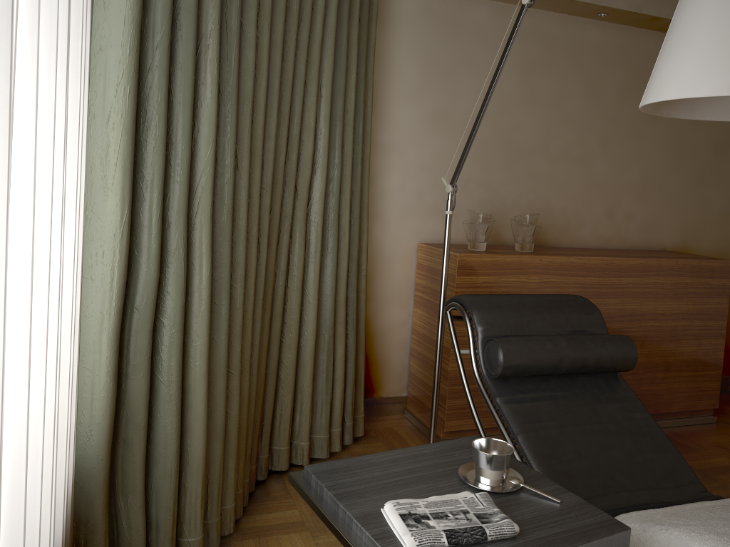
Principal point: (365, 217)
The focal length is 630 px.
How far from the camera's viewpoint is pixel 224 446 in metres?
1.96

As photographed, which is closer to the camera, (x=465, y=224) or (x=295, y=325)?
(x=295, y=325)

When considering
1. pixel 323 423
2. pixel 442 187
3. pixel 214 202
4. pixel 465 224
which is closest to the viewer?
pixel 214 202

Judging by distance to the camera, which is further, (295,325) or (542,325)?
(295,325)

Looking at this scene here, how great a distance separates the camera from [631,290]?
10.4ft

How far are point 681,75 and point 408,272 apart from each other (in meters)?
2.00

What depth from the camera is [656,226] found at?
12.3 ft

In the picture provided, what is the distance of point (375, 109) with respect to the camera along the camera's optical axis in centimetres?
308

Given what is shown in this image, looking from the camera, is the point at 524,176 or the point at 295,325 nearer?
the point at 295,325

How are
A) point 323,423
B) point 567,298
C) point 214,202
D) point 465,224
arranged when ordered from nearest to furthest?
point 214,202
point 567,298
point 323,423
point 465,224

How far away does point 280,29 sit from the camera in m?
2.12

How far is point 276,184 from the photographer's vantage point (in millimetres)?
2250

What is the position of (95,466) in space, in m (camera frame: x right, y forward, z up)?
(-0.67, 1.57, -0.62)

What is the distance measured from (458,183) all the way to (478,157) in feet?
0.58

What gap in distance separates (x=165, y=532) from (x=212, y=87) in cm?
125

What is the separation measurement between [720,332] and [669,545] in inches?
94.3

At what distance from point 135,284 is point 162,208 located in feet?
0.69

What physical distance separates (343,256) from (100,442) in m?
1.31

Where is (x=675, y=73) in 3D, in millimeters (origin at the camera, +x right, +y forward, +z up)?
(676, 1372, 312)

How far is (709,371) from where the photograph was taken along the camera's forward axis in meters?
3.38

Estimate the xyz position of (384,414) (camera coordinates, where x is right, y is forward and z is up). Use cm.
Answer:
(10, 322, -101)

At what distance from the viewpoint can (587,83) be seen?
11.5 ft

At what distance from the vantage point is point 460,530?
120 centimetres
